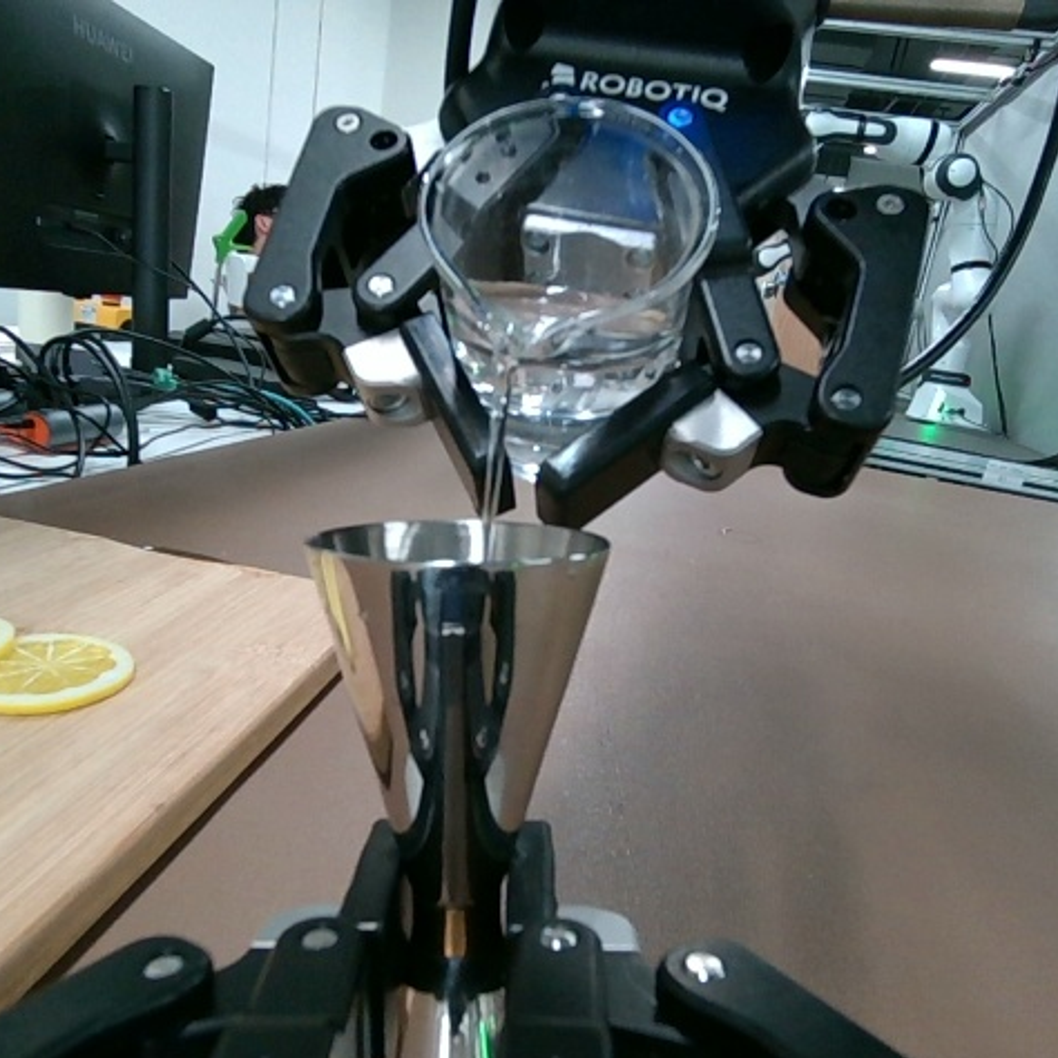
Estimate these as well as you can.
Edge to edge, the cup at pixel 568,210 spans 63mm.
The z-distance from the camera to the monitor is 875mm.
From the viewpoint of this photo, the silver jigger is 106mm away.
